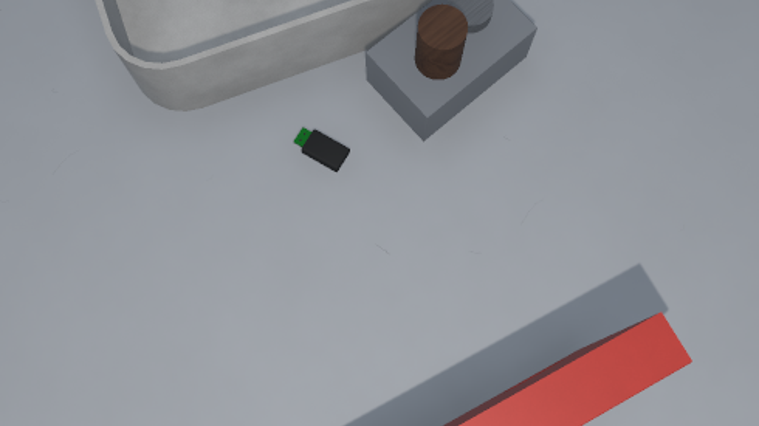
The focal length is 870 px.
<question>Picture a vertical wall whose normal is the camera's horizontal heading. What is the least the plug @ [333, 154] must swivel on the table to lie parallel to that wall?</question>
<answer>31 deg.</answer>
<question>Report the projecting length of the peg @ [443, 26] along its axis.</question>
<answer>5.3 cm.</answer>
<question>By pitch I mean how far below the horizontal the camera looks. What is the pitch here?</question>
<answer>76 deg.</answer>
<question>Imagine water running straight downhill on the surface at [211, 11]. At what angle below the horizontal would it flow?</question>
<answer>0 deg.</answer>
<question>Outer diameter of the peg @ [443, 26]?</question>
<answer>3.5 cm.</answer>
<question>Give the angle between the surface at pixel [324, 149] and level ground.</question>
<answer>1 deg.</answer>
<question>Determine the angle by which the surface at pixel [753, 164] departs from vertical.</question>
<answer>90 deg.</answer>
